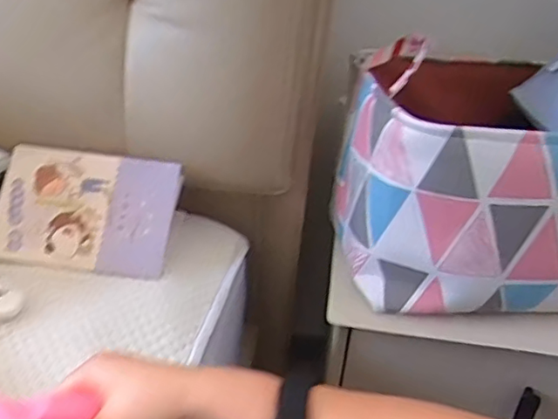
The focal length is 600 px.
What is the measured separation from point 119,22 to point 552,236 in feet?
1.714

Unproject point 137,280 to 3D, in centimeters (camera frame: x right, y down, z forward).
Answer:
(-15.5, 7.8, 65.6)

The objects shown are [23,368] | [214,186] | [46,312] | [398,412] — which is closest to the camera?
[398,412]

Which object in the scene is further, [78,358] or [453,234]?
[453,234]

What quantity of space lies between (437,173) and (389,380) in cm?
30.1

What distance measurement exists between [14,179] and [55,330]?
21.9 cm

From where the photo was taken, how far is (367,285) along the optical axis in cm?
68.5

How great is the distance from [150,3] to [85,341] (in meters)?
0.372

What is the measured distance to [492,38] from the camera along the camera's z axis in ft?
2.801

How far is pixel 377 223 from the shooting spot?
2.148ft

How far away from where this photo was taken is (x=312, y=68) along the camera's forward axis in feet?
2.790

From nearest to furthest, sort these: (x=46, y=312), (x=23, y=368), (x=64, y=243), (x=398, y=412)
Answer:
(x=398, y=412)
(x=23, y=368)
(x=46, y=312)
(x=64, y=243)

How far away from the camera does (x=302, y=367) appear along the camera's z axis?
126.3 centimetres

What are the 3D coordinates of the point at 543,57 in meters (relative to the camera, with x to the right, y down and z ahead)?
(0.432, -0.248, 0.967)

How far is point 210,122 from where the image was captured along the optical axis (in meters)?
0.689

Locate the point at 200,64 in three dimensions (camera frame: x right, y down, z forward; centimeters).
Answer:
(-8.4, -15.7, 64.8)

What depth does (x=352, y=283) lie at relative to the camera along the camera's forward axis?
702mm

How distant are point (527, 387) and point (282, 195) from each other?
37.4cm

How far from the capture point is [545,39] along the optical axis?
91.3 cm

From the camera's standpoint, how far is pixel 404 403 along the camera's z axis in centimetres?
41.2

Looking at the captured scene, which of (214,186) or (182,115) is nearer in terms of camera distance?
(182,115)

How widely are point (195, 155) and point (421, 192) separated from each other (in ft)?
0.905
